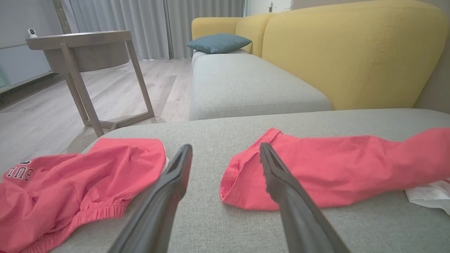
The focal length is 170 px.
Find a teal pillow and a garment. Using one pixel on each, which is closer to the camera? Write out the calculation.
Teal pillow: pixel (219, 43), depth ≈ 156.5 cm
Garment: pixel (350, 168), depth ≈ 22.8 cm
Compare the depths: 22.8 < 156.5
Closer to the camera: garment
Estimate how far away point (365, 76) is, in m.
0.585
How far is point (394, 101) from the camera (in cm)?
61.6
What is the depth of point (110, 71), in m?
2.562
